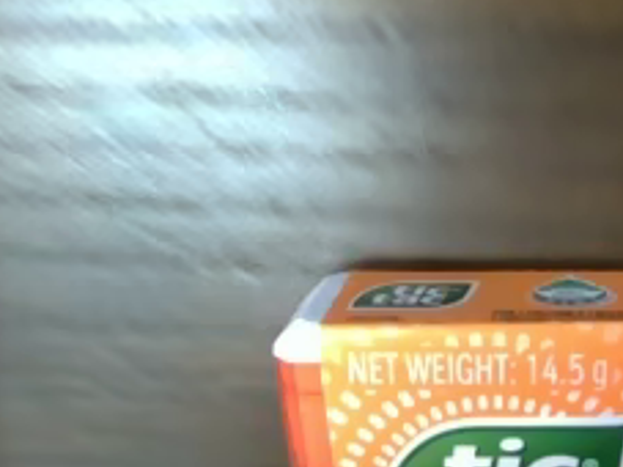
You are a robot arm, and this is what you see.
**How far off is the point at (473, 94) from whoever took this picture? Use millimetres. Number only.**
85

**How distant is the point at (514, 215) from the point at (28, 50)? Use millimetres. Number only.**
48

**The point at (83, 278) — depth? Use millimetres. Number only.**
96

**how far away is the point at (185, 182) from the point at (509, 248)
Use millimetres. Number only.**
32

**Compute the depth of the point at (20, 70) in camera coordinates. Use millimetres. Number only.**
92

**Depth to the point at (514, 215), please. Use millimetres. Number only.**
87

